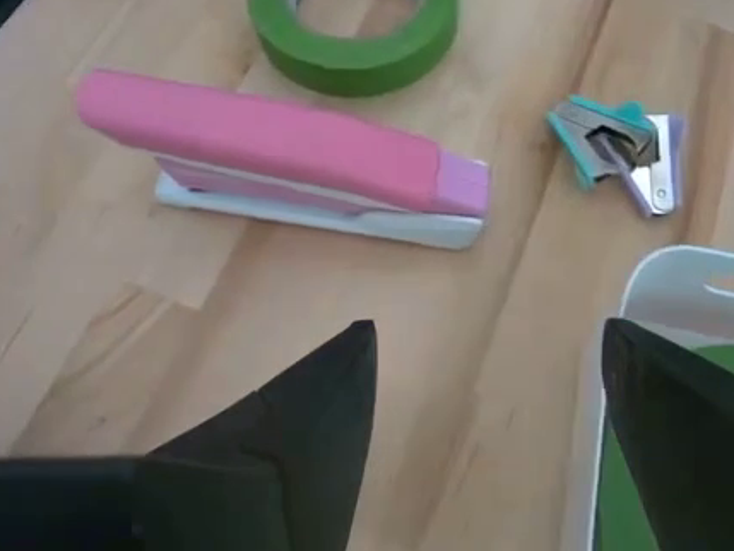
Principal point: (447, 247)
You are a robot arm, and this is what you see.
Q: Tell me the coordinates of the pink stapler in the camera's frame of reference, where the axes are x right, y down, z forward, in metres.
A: (-0.074, -0.037, 0.229)
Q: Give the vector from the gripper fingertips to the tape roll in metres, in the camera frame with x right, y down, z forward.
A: (-0.065, -0.116, 0.187)
